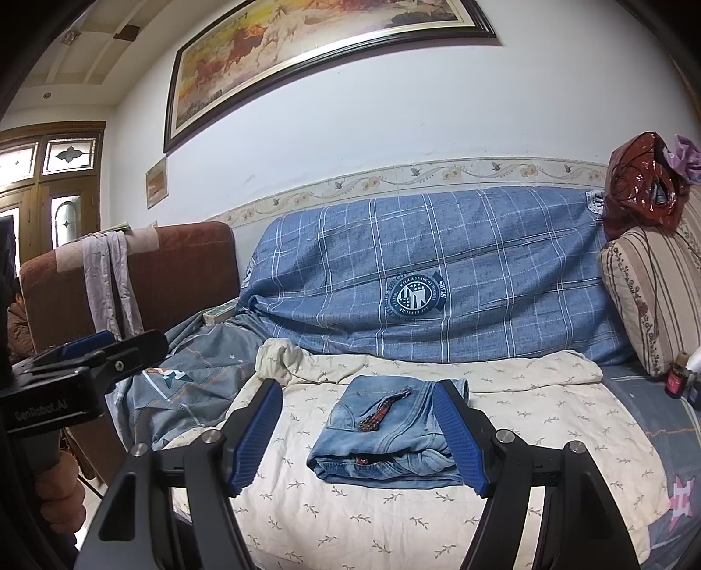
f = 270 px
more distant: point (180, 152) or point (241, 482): point (180, 152)
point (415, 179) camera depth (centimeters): 86.3
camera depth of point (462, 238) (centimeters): 61.7
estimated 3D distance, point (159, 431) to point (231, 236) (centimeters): 102.2
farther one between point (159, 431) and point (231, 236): point (231, 236)
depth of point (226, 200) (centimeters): 115.2
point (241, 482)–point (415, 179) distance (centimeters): 98.3
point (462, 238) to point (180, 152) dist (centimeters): 164.8
